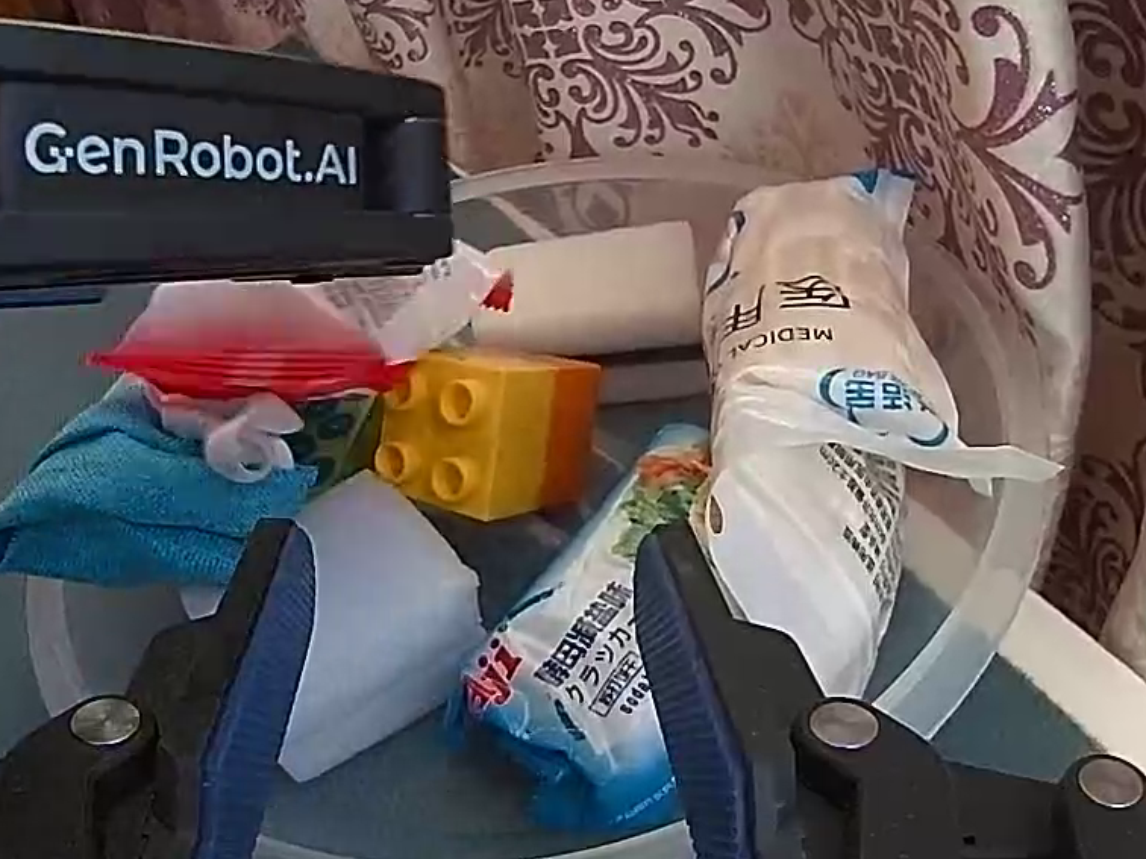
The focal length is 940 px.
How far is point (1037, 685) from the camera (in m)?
0.142
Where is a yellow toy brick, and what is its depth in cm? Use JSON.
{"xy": [485, 434], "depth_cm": 18.4}
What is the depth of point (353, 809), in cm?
15.7
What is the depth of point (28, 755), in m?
0.070
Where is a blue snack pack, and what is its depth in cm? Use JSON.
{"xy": [554, 687], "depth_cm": 14.9}
